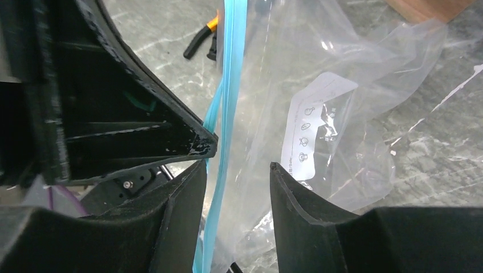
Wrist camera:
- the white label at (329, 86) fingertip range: 9.9 in.
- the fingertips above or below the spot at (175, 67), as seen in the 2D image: Below.
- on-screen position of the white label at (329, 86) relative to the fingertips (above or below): Above.
